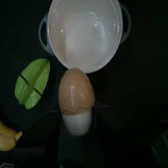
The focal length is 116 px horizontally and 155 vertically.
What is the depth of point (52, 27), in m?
0.196
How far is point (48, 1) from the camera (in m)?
0.240
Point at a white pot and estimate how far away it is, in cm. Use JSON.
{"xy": [86, 29], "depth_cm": 23.1}
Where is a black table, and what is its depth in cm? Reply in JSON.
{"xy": [145, 81], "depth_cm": 22.5}
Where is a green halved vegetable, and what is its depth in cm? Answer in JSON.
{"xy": [32, 82], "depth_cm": 19.9}
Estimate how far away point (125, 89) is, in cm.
22.6
